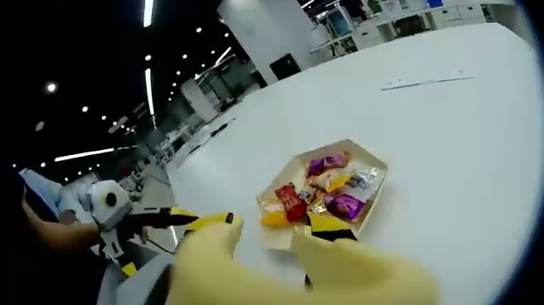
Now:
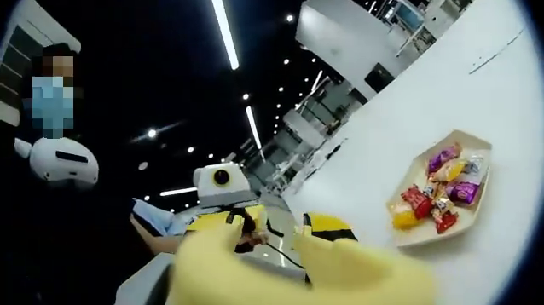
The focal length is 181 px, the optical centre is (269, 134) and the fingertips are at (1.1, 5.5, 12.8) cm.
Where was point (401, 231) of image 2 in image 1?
[270, 231]
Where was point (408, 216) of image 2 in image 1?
[280, 217]
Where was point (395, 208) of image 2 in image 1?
[266, 204]
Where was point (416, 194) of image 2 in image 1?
[291, 195]
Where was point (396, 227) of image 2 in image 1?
[265, 225]
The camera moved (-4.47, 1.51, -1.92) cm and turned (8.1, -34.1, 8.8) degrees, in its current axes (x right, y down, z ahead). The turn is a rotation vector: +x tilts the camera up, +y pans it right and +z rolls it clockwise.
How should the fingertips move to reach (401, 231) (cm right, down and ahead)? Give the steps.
Match in image 1: (270, 231)
Lens distortion: too large to triangulate
Depth ≈ 18.9 cm
Right of the camera ≈ 19.9 cm
Down from the camera ≈ 14.6 cm
From the fingertips = (right, down, depth) - fingertips = (19.9, 14.6, 18.9) - (1.1, 5.5, 12.8) = (18.8, 9.1, 6.1) cm
Between the fingers? no
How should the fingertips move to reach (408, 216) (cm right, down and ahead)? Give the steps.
Match in image 1: (280, 217)
Lens distortion: too large to triangulate
Depth ≈ 19.3 cm
Right of the camera ≈ 21.3 cm
Down from the camera ≈ 12.6 cm
From the fingertips = (right, down, depth) - fingertips = (21.3, 12.6, 19.3) - (1.1, 5.5, 12.8) = (20.2, 7.1, 6.5) cm
Between the fingers? no
